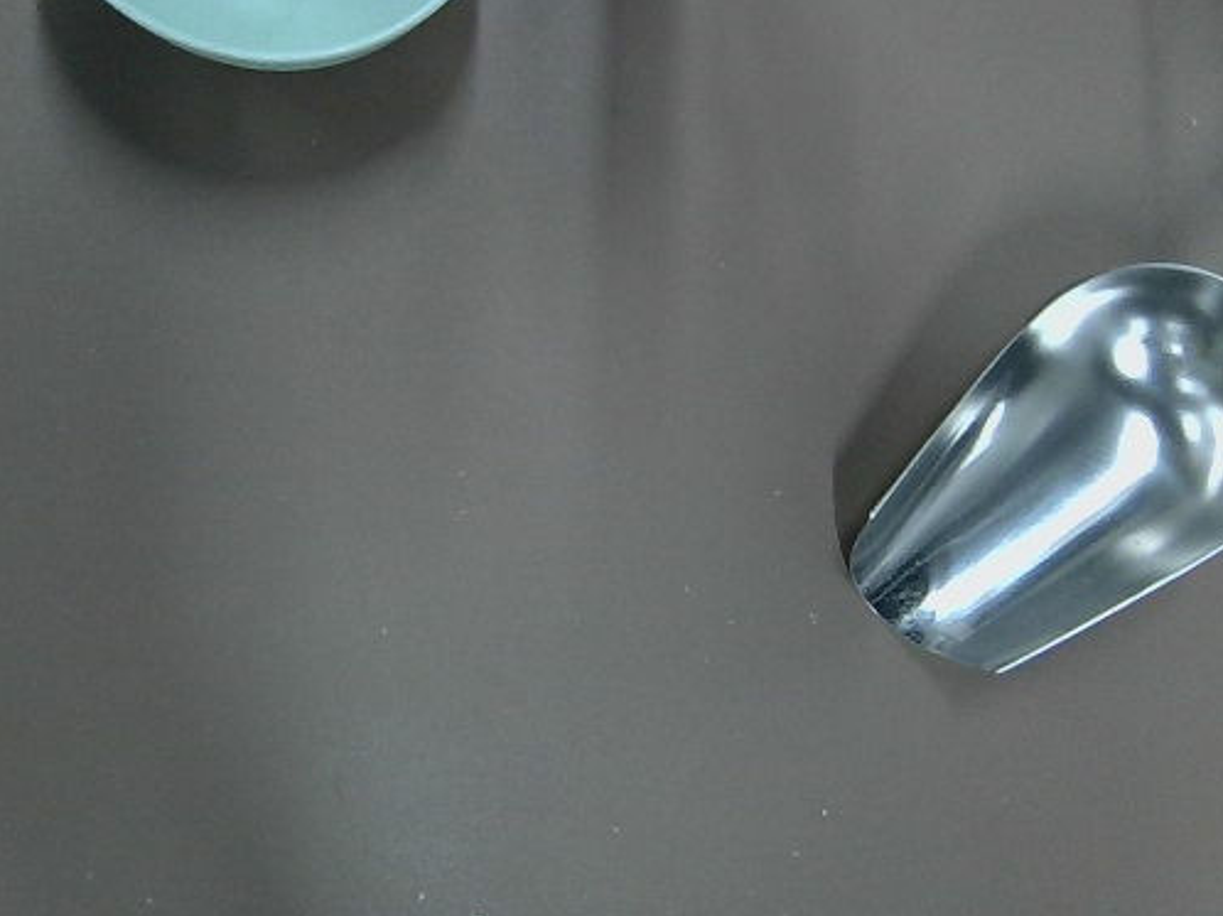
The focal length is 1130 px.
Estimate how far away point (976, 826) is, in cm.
38.1
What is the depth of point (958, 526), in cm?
37.0
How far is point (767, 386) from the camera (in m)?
0.378
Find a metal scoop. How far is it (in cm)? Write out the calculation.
Pixel: (1103, 460)
Edge pixels: (993, 363), (1194, 564)
Span in pixels = √((1194 − 993)² + (564 − 363)²) = 284 px
True span ≈ 9.3 cm
Depth = focal length × true span / span in pixels = 1130 × 9.3 / 284 = 37.0 cm
